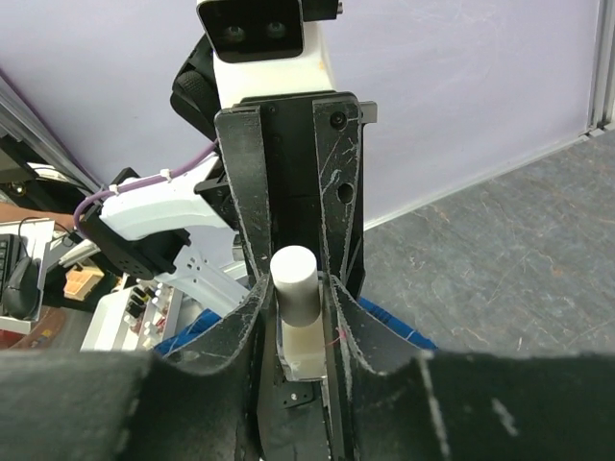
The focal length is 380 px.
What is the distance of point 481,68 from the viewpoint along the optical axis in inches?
28.18

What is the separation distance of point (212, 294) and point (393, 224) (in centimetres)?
45.3

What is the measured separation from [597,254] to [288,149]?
25.80 inches

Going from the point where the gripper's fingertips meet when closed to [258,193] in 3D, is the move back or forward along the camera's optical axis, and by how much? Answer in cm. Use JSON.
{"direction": "forward", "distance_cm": 2.7}

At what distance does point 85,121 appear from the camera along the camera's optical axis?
0.69 m

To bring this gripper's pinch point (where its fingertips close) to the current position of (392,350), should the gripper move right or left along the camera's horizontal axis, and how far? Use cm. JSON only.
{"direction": "right", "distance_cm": 1.9}

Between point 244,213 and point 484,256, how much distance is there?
2.100ft

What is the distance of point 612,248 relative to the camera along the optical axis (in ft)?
2.00

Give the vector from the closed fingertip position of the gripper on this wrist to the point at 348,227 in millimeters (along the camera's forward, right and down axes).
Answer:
(24, 21, -23)

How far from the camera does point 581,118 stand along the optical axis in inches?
32.14

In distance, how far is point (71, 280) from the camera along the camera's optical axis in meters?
2.48

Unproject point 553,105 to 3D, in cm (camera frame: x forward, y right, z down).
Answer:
(78.7, 52.6, -26.7)

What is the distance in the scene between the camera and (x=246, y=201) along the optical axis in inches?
6.94

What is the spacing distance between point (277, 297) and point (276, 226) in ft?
0.28

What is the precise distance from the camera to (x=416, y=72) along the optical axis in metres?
0.71

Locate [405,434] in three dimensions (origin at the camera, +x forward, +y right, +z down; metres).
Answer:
(0.031, 0.008, 0.017)

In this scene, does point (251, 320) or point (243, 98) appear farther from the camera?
point (243, 98)

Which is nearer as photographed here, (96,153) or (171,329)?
(96,153)

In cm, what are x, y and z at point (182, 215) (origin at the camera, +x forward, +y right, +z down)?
(39.1, -12.9, -1.6)

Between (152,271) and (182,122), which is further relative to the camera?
(182,122)

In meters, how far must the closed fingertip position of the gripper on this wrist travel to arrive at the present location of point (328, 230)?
0.03

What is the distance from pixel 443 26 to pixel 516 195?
35.7cm

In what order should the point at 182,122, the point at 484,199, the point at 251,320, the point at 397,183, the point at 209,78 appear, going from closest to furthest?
the point at 251,320
the point at 209,78
the point at 182,122
the point at 484,199
the point at 397,183

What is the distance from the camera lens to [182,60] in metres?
0.64

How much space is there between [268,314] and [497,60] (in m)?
0.79

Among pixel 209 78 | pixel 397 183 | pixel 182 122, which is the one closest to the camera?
pixel 209 78

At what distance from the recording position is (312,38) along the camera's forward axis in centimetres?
18.2
